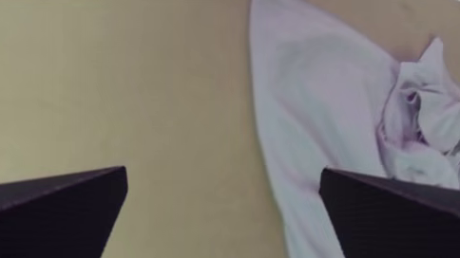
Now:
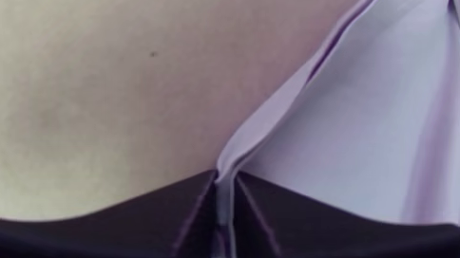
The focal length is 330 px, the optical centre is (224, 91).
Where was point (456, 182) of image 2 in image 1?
out of view
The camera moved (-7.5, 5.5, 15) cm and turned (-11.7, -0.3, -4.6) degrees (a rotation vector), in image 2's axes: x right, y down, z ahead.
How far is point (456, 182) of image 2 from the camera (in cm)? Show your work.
In image 1: out of view, so can't triangulate
Depth by eye ≈ 15.6 cm
